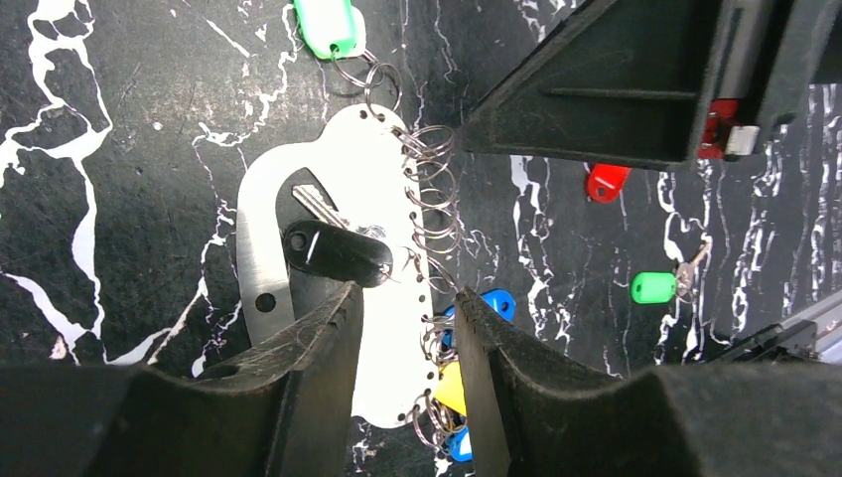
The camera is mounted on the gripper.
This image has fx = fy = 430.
the black-tagged key at x=332, y=251 end-to-end length - 5.2 centimeters
the black-tagged key at x=332, y=251 width (real) - 2.2 centimeters
dist the black-tagged key at x=332, y=251 to the green tag at x=326, y=25 - 9.1 centimeters
